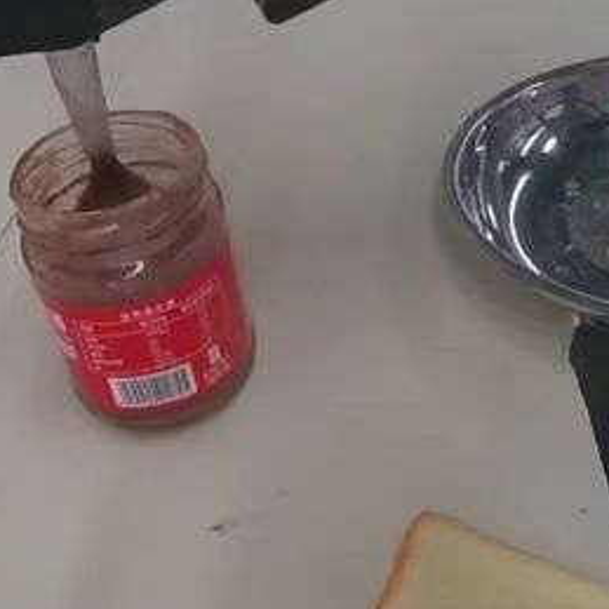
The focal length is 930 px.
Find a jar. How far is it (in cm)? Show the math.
Position in the image: (137, 278)
Edge pixels: (38, 291), (231, 247)
Span in the image = sqrt((231 - 38)^2 + (291 - 247)^2) = 198 px
Actual span ≈ 5.2 cm
Distance from the camera = focal length * actual span / span in the image = 930 * 5.2 / 198 = 24.4 cm
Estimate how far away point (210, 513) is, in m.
0.25
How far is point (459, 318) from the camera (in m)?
0.28
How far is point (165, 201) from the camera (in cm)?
22.9
